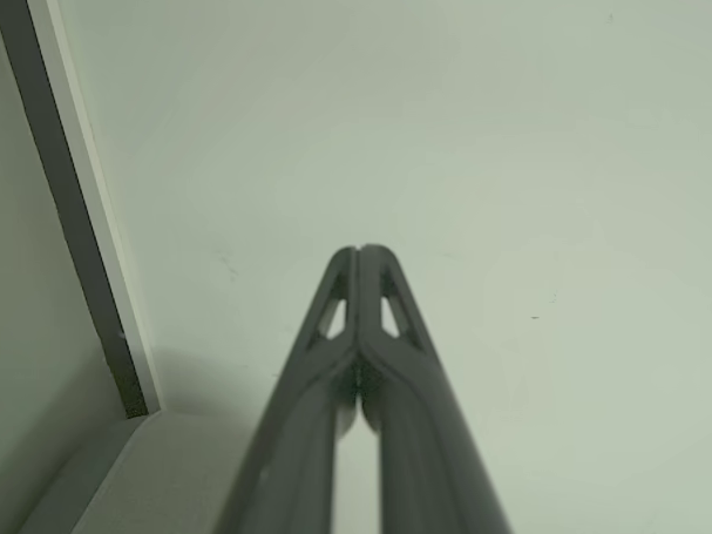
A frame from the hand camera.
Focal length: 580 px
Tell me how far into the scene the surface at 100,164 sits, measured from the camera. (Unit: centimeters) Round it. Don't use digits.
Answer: Sixty-eight centimetres
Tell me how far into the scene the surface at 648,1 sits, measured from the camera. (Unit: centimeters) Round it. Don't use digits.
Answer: Forty-five centimetres
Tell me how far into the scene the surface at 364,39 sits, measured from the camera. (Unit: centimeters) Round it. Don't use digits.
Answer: Fifty-three centimetres
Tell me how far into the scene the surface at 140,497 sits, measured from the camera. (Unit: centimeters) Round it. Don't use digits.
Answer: Sixty-four centimetres
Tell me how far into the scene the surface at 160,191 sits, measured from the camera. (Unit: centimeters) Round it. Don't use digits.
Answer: Sixty-nine centimetres
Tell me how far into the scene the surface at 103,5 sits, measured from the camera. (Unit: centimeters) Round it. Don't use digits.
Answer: Fifty-five centimetres
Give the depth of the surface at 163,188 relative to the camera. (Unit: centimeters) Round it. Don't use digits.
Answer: Sixty-eight centimetres
